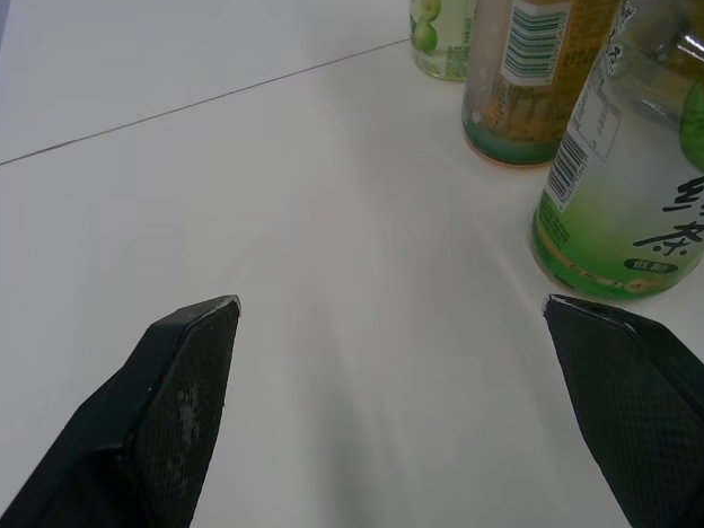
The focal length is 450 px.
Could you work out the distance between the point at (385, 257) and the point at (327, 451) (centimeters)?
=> About 8.9 cm, straight-line.
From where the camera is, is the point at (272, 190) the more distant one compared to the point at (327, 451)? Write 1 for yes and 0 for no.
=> 1
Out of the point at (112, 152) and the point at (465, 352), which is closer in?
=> Pretty sure it's the point at (465, 352).
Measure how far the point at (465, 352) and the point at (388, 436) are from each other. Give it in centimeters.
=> It comes to 4.6 cm.
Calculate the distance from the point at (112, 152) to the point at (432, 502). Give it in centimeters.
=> They're about 26.1 cm apart.
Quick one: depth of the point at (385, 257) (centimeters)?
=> The depth is 21.0 cm.
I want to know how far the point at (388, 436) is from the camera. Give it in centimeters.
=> It's about 17.0 cm away.
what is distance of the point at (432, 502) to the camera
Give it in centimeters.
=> Its depth is about 15.6 cm.
